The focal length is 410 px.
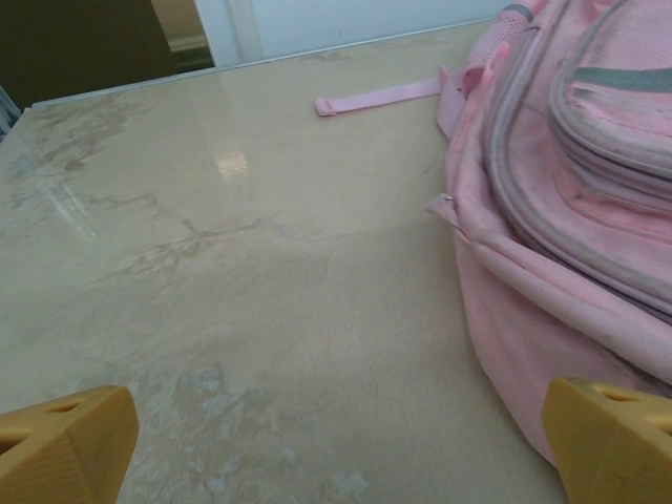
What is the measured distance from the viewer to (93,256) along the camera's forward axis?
26.1cm

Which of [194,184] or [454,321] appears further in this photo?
[194,184]

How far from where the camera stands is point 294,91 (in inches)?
14.74

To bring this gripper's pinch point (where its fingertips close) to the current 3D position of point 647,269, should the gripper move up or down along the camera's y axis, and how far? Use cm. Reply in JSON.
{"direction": "up", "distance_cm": 2.8}

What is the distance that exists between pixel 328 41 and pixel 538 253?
46.2cm

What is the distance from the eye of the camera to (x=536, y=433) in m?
0.150

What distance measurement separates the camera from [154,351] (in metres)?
0.208

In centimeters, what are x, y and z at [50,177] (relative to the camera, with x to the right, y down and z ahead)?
(-22.9, -5.8, 33.1)

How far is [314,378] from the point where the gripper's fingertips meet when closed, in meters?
0.097

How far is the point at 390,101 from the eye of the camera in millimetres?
340

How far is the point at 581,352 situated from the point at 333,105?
0.276m

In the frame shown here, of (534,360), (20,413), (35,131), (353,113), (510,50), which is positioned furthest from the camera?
(35,131)

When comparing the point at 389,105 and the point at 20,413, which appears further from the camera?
the point at 389,105

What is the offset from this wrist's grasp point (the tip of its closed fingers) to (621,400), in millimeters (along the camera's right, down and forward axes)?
(55, -5, -16)

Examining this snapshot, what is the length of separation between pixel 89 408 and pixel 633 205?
16.6cm

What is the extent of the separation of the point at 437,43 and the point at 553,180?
301mm

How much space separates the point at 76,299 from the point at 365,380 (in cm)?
17.7

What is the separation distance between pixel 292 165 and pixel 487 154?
15.2 centimetres

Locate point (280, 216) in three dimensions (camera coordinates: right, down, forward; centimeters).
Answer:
(-3.3, -2.1, 26.3)

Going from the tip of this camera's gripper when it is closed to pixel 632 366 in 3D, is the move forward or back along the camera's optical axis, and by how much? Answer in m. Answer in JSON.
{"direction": "forward", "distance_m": 0.022}

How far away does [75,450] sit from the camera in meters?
0.075

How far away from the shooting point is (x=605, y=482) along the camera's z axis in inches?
2.93

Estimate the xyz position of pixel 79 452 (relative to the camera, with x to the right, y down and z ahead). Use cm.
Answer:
(-4.7, 3.8, 7.6)

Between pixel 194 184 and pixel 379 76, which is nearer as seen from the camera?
pixel 194 184

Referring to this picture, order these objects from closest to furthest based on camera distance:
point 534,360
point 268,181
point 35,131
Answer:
point 534,360
point 268,181
point 35,131

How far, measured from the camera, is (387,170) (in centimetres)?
28.1

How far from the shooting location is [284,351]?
7.82 inches
